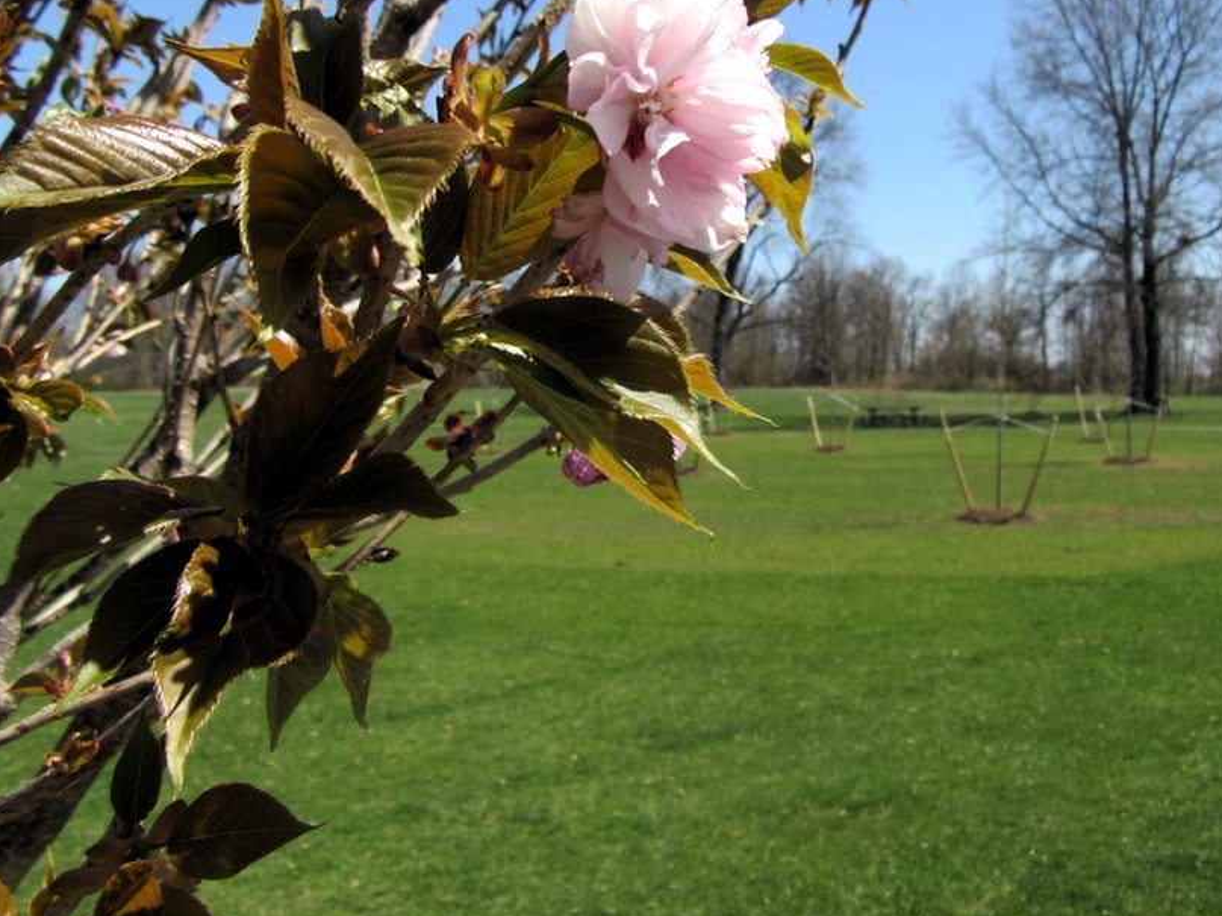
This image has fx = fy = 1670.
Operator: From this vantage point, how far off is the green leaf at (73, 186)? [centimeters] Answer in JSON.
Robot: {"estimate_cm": 31.4}
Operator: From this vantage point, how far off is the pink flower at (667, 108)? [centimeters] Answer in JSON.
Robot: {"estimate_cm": 35.1}
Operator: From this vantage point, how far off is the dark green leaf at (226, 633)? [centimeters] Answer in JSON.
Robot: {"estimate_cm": 34.0}
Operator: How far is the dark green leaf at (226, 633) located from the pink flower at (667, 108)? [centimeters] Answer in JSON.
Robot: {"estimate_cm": 14.1}
